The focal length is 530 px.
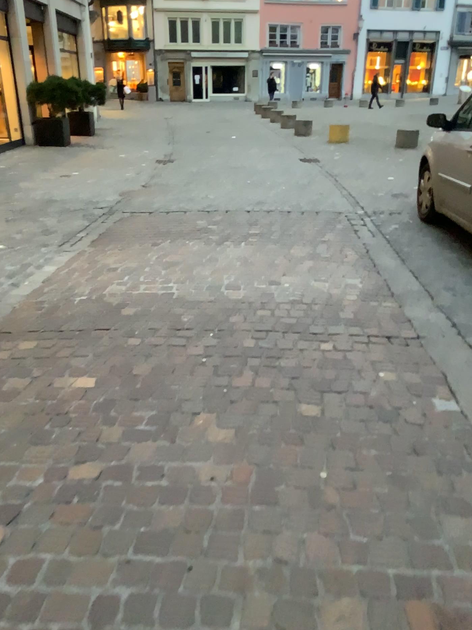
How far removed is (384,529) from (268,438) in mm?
587

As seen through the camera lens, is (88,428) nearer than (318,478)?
No

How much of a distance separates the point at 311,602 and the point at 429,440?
964 millimetres

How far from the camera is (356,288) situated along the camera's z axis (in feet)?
12.6

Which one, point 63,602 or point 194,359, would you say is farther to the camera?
point 194,359

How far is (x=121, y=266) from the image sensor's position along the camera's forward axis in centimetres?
428

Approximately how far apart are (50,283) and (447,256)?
10.8 feet

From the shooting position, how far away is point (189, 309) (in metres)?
3.41

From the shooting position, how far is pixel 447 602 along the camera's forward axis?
58.4 inches

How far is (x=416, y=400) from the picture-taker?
97.6 inches

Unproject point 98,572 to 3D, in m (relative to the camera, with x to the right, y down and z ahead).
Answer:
(-0.40, 0.74, 1.55)

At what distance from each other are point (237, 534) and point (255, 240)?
354 cm

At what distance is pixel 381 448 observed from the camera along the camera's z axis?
2.12 metres

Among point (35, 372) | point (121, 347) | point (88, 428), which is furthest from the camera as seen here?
point (121, 347)

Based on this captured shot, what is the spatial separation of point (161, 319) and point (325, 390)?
1.19 meters

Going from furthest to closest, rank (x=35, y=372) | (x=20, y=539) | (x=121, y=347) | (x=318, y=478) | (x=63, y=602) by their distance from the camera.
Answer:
1. (x=121, y=347)
2. (x=35, y=372)
3. (x=318, y=478)
4. (x=20, y=539)
5. (x=63, y=602)

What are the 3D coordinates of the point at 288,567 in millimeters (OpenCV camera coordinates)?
(153, 738, 1573)

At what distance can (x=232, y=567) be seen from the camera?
5.15ft

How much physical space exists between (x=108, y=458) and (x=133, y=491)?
221 millimetres

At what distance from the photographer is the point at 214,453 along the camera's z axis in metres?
2.05

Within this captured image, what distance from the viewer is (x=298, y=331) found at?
10.3 feet

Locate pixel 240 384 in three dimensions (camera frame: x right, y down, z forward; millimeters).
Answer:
(20, 333, 2542)

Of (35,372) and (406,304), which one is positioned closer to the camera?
(35,372)
